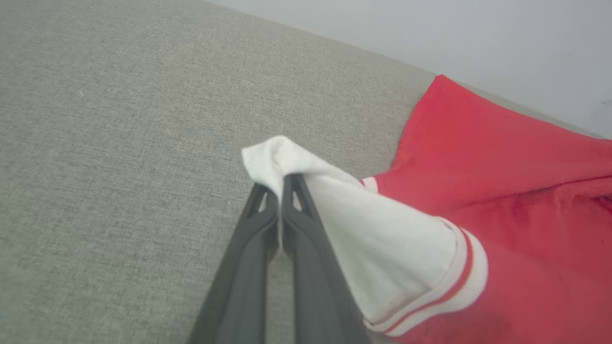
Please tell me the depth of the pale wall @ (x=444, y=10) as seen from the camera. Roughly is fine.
21 in

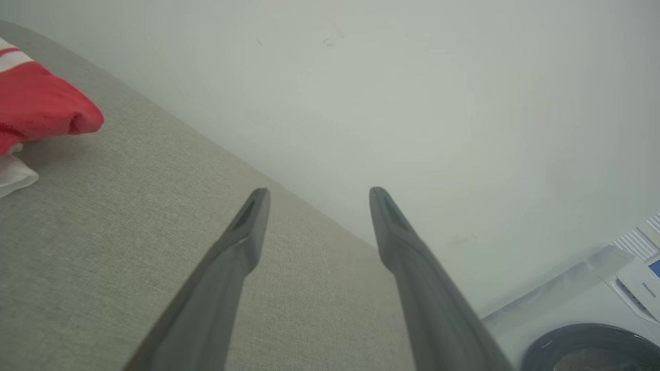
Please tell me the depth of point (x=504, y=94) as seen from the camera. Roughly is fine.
24 in

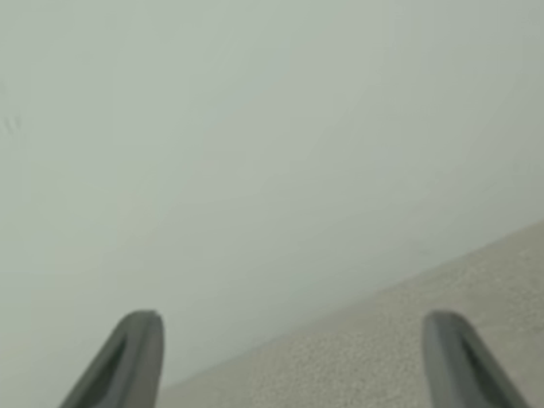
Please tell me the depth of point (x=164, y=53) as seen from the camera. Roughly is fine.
24 in

